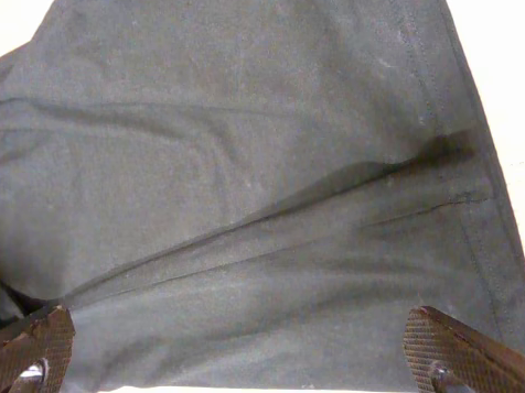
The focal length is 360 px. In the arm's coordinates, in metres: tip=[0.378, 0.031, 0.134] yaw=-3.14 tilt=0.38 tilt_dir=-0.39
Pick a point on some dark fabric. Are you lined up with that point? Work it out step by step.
Dark fabric: pixel (215, 173)
Where the gripper would land: (319, 189)
Error right in the picture: about -0.071 m
Error up in the picture: about 0.004 m
Picture right, in the arm's axes = (cos(yaw), sin(yaw)) = (cos(-3.14), sin(-3.14)) = (-1.000, -0.002)
Picture up, in the arm's axes = (-sin(yaw), cos(yaw)) = (0.002, -1.000)
Move = error right * picture right + error up * picture up = -0.071 * (-1.000, -0.002) + 0.004 * (0.002, -1.000) = (0.071, -0.004) m
Target = tip + move = (0.378, 0.031) + (0.071, -0.004) = (0.449, 0.027) m
Length of the move = sqrt(0.071^2 + (-0.004)^2) = 0.071 m
Lined up (within 0.02 m)? 0.071 >= 0.02, so no
